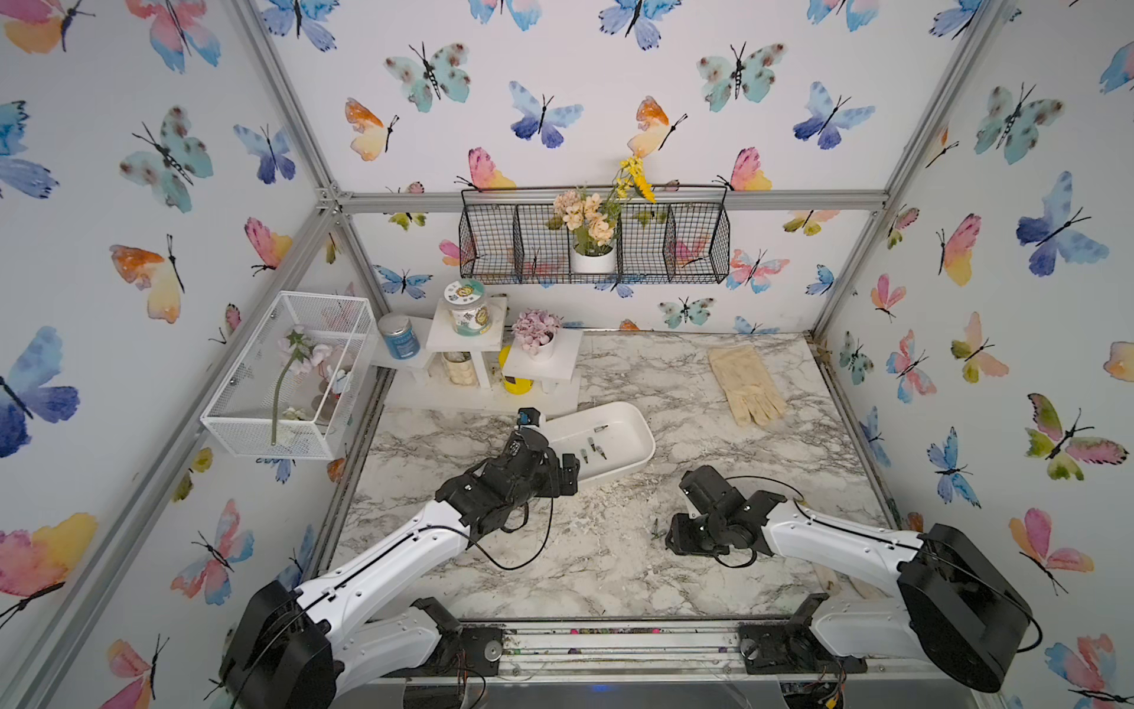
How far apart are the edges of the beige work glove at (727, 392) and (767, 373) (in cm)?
12.7
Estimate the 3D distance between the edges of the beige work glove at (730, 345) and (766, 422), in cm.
24.0
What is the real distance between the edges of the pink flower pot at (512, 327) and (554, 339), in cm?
8.9
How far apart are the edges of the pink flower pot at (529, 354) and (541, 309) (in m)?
0.09
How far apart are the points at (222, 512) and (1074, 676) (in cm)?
125.5
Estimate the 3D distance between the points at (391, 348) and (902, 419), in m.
1.15
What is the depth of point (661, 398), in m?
1.10
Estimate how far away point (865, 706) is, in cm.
71.5
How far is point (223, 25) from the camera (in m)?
0.69
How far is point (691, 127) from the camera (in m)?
0.86
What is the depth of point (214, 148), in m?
0.68
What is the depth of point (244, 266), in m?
0.77
